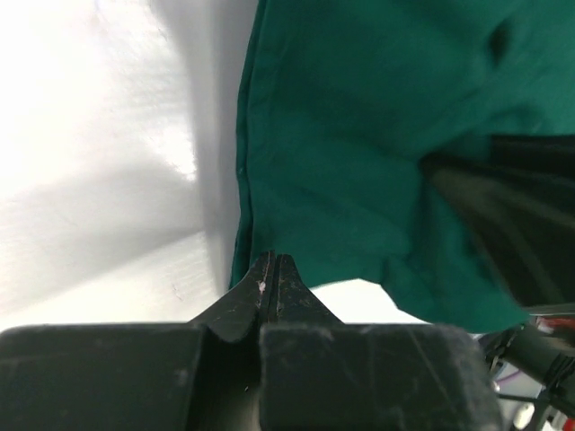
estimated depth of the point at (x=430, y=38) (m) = 0.16
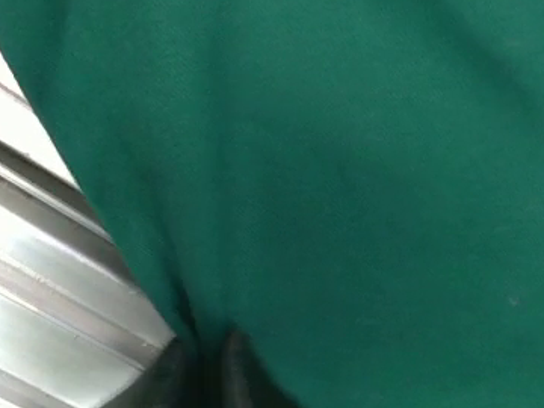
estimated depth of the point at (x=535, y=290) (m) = 0.16
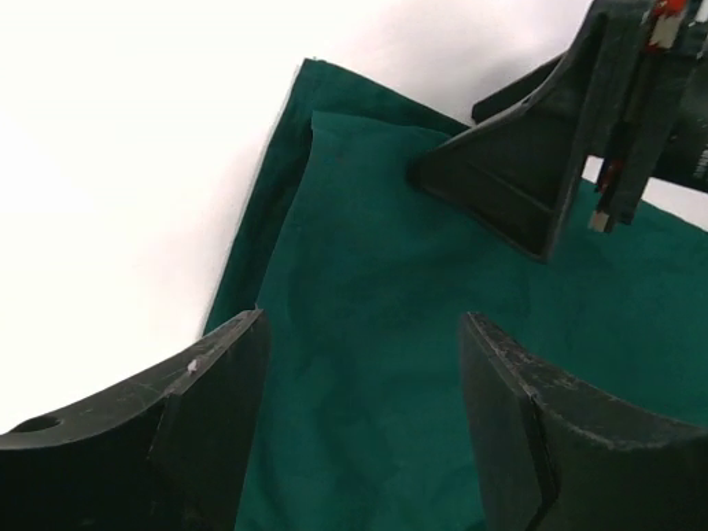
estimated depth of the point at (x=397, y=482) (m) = 0.28
